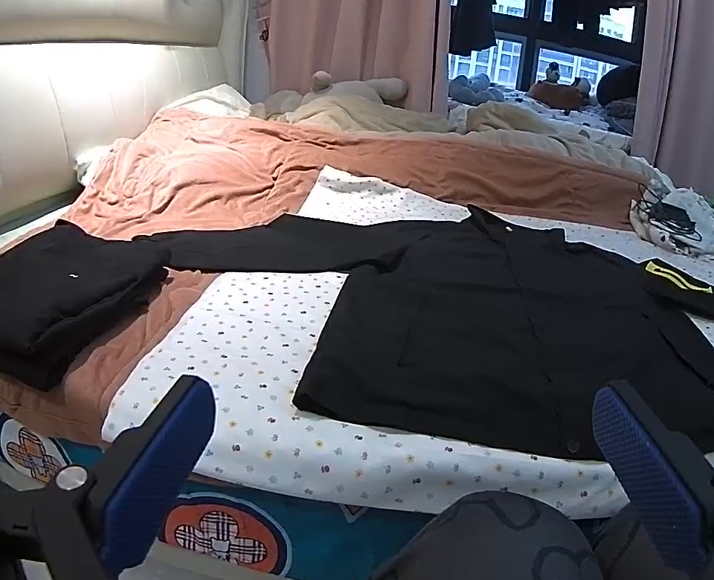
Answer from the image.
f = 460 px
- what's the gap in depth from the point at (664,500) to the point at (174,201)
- around 879 mm
